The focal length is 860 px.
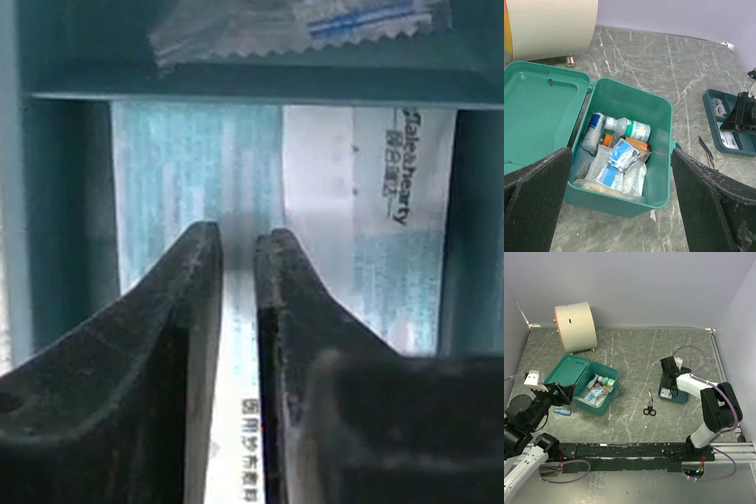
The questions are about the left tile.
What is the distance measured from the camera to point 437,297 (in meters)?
0.159

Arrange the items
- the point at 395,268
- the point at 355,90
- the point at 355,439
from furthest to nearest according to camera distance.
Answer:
the point at 395,268 > the point at 355,90 > the point at 355,439

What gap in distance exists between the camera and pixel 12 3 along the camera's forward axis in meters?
0.121

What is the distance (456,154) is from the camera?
152 mm

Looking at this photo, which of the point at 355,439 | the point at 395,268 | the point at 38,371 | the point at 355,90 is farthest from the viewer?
the point at 395,268

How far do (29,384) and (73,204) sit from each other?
2.80 inches

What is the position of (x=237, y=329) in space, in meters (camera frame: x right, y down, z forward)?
(-0.003, 0.014, 0.160)

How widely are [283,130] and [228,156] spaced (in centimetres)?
1.1

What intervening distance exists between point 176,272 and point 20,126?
0.032 metres

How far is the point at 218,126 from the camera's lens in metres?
0.146

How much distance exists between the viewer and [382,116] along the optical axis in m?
0.145

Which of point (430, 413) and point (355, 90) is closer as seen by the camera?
point (430, 413)

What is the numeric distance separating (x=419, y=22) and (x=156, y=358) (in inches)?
2.95

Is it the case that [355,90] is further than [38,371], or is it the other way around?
[355,90]

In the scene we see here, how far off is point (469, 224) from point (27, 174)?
75 millimetres

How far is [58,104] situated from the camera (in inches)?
5.49

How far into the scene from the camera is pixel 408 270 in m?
0.157

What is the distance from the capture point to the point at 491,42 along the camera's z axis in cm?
13.9

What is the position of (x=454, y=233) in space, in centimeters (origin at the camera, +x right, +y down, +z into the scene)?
(3.7, -0.4, 15.6)

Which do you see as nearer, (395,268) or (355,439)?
(355,439)

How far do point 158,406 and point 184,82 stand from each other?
0.221 feet

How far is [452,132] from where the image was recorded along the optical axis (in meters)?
0.146

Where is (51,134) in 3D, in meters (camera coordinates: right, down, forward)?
(-0.032, -0.019, 0.138)
